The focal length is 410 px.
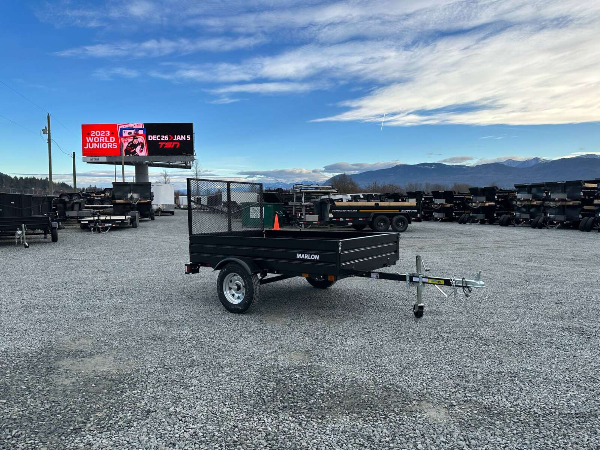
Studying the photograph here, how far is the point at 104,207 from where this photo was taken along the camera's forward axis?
25969 mm

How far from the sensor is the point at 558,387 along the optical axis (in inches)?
141

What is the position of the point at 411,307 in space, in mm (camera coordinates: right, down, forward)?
(1676, 1242, 6141)

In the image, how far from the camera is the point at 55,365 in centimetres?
411

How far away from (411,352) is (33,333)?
14.9 ft

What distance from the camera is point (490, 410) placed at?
10.6ft

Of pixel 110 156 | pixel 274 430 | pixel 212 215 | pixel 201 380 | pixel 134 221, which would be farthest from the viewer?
pixel 110 156

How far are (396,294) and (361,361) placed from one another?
9.87 ft

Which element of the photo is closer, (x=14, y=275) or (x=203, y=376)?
(x=203, y=376)

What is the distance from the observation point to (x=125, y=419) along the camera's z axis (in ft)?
10.2

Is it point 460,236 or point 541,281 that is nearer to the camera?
point 541,281

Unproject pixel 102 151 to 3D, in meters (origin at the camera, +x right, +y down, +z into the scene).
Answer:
(-25.09, -9.33, 52.03)

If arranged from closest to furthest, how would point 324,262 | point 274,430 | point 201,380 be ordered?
point 274,430
point 201,380
point 324,262

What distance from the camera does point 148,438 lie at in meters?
2.87

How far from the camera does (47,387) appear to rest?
3633 millimetres

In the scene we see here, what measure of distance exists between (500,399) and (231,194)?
5.09 m

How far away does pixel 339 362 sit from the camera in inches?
164

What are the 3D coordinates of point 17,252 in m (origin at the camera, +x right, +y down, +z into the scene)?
(-8.78, 0.86, 12.71)

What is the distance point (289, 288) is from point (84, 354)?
3737mm

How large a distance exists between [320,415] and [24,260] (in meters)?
11.1

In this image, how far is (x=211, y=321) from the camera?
18.1 ft

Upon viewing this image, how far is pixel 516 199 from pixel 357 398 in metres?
25.7

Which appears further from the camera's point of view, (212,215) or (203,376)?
(212,215)
